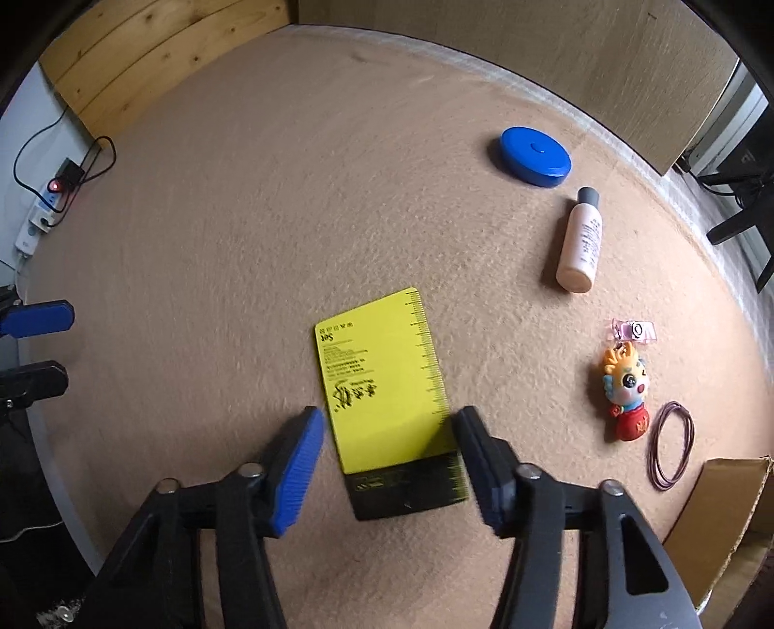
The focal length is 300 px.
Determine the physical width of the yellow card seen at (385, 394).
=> 5.0 cm
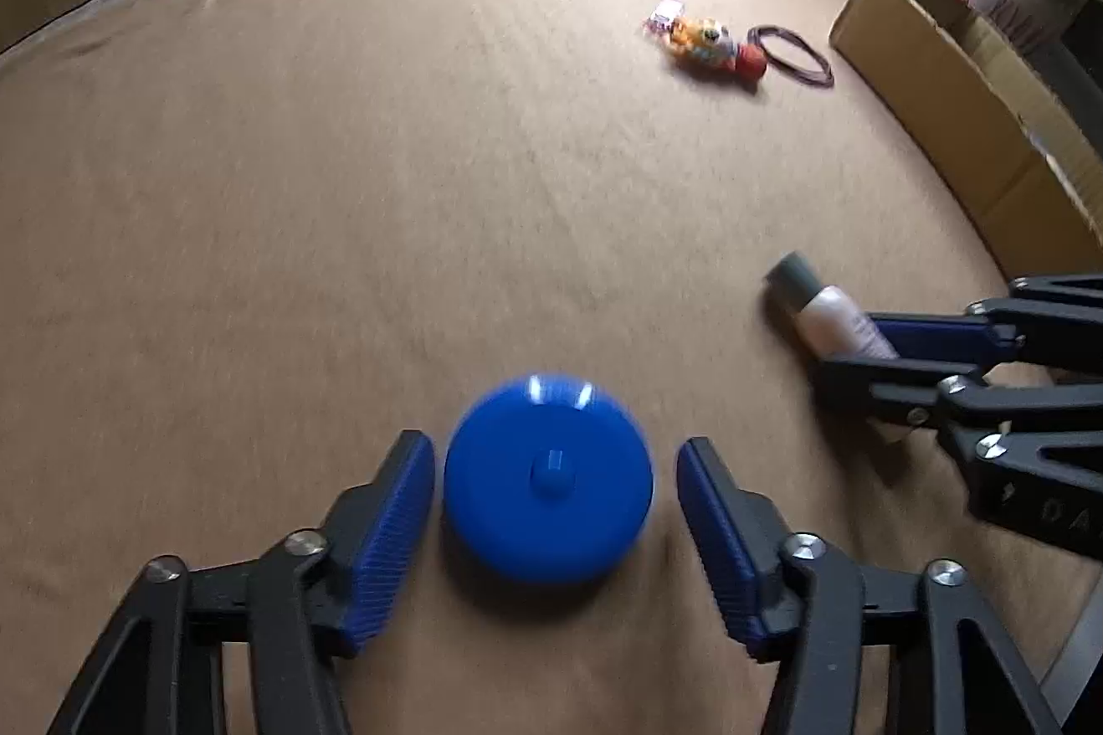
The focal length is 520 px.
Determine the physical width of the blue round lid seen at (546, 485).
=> 4.7 cm
